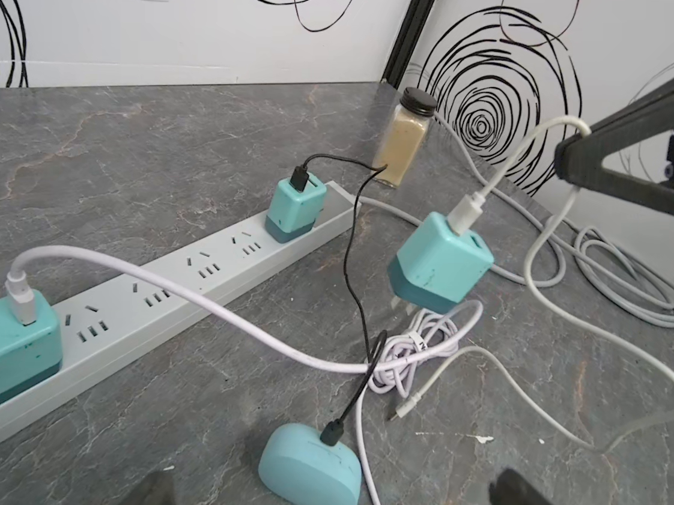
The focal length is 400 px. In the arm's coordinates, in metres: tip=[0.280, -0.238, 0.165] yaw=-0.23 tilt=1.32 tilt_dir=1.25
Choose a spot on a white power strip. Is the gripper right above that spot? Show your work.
White power strip: at (130, 337)
Going straight down, the gripper lands: below the image
Error right in the image ≈ -0.083 m
Error up in the image ≈ 0.113 m
Image right, in the arm's axes = (cos(yaw), sin(yaw)) = (cos(-0.23), sin(-0.23)) = (0.974, -0.228)
Image up, in the arm's axes = (-sin(yaw), cos(yaw)) = (0.228, 0.974)
Move = error right × image right + error up × image up = -0.083 × (0.974, -0.228) + 0.113 × (0.228, 0.974) = (-0.055, 0.129) m
New position = tip + move = (0.280, -0.238) + (-0.055, 0.129) = (0.225, -0.109) m
Distance to move = √((-0.055)² + 0.129²) = 0.140 m
Lined up (within 0.02 m)? 0.140 ≥ 0.02, so no
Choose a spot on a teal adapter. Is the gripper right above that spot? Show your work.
Teal adapter: at (295, 203)
Going straight down, the gripper lands: below the image
Error right in the image ≈ 0.001 m
Error up in the image ≈ 0.218 m
Image right, in the arm's axes = (cos(yaw), sin(yaw)) = (cos(-0.23), sin(-0.23)) = (0.974, -0.228)
Image up, in the arm's axes = (-sin(yaw), cos(yaw)) = (0.228, 0.974)
Move = error right × image right + error up × image up = 0.001 × (0.974, -0.228) + 0.218 × (0.228, 0.974) = (0.051, 0.212) m
New position = tip + move = (0.280, -0.238) + (0.051, 0.212) = (0.331, -0.026) m
Distance to move = √(0.051² + 0.212²) = 0.218 m
Lined up (within 0.02 m)? 0.218 ≥ 0.02, so no
